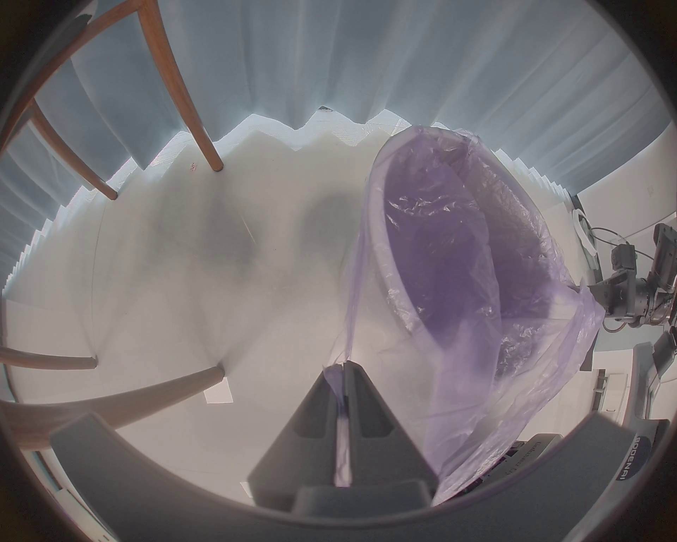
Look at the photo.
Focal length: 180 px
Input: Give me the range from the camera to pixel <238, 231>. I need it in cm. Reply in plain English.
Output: The z-distance from the camera to pixel <238, 231> is 32.6 cm.
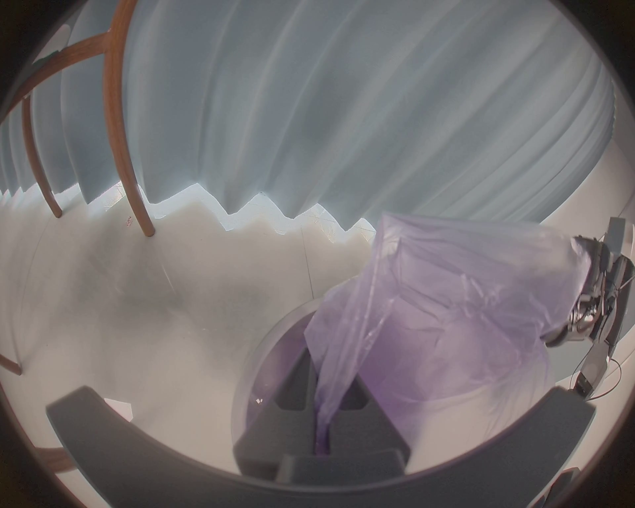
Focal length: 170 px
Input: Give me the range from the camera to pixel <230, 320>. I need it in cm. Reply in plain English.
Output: The z-distance from the camera to pixel <230, 320> is 31.4 cm.
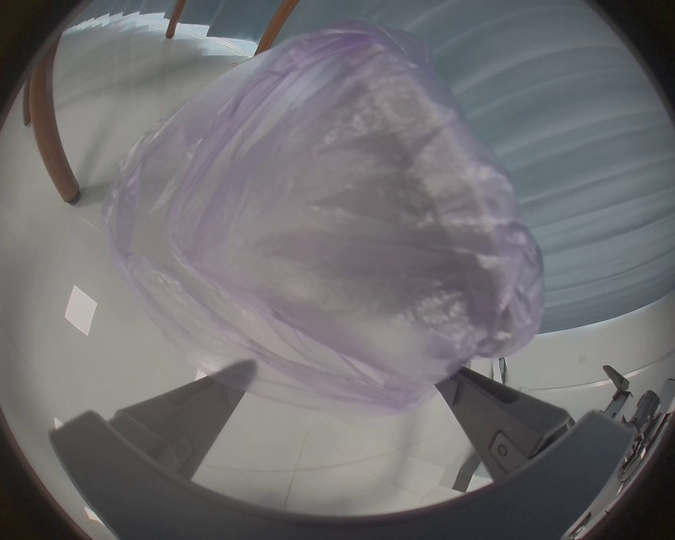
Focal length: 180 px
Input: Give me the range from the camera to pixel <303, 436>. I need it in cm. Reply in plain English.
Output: The z-distance from the camera to pixel <303, 436> is 19.4 cm.
